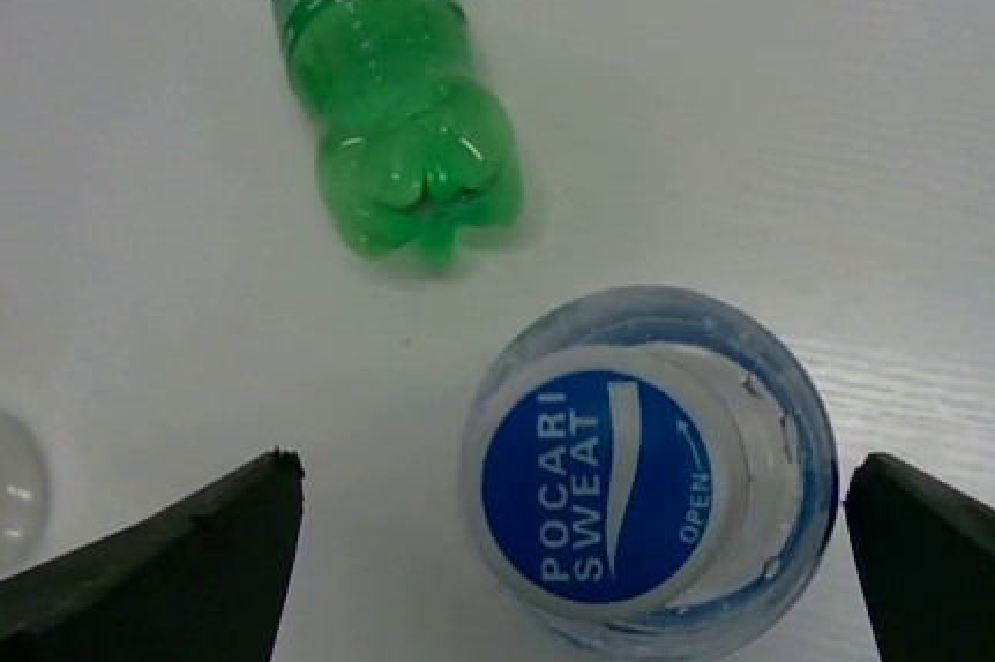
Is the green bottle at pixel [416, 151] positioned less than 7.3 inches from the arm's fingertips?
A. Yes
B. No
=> A
